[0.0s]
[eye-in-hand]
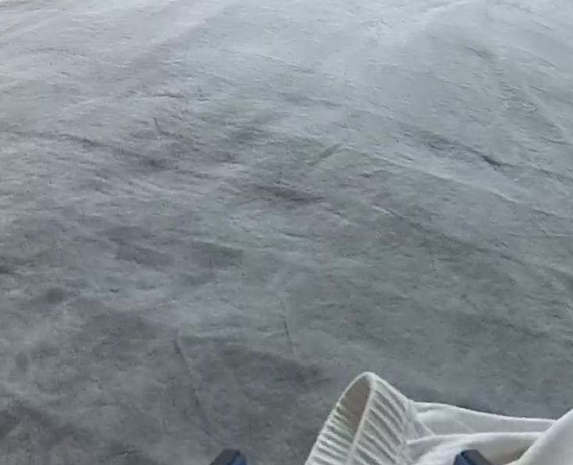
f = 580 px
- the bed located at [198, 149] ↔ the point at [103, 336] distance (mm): 156
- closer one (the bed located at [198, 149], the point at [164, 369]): point at [164, 369]
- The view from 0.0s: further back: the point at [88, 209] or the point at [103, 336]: point at [88, 209]
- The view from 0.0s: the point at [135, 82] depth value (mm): 422
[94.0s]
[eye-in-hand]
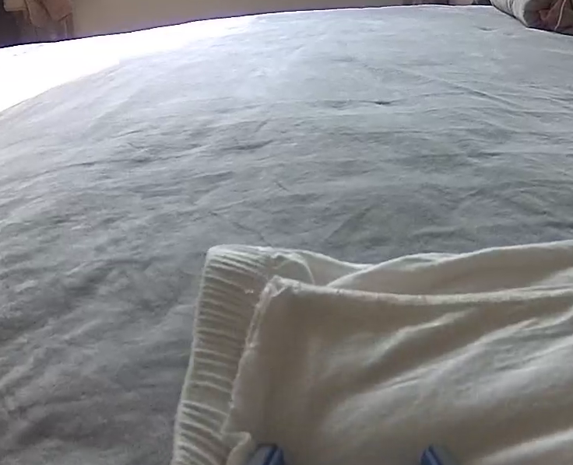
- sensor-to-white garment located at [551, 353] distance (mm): 173
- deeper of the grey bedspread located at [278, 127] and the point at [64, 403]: grey bedspread located at [278, 127]
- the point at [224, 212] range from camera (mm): 338
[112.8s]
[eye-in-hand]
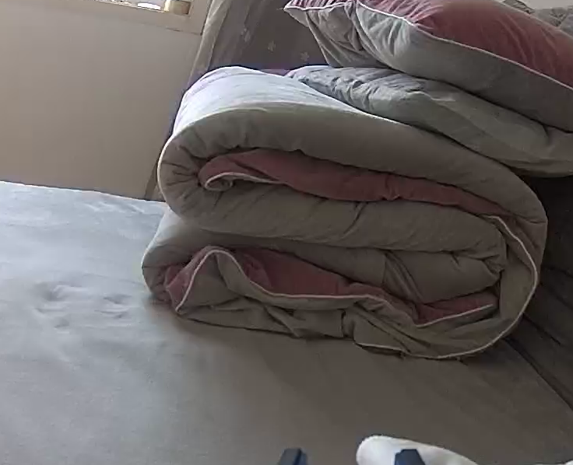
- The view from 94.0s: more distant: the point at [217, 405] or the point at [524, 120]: point at [524, 120]
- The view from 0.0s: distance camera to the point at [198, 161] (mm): 353
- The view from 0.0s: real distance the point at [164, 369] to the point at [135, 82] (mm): 263
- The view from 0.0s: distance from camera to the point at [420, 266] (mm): 306
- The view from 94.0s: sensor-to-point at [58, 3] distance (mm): 2327
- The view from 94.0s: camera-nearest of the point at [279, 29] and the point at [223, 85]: point at [223, 85]
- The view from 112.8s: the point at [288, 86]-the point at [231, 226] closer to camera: point at [231, 226]
